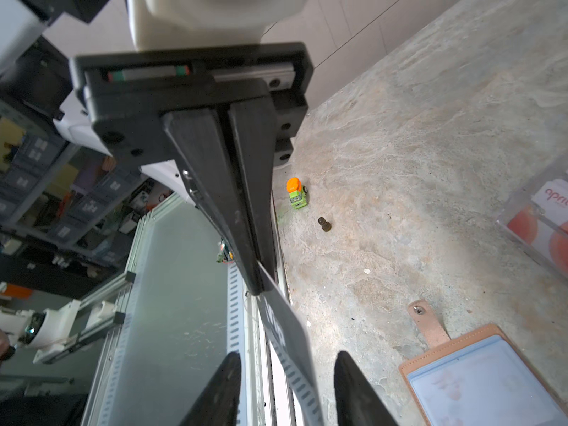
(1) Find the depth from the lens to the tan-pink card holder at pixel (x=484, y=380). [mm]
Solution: 220 millimetres.
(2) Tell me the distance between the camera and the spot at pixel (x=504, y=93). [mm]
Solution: 349 millimetres.
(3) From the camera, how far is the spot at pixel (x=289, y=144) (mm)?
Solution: 160 millimetres.
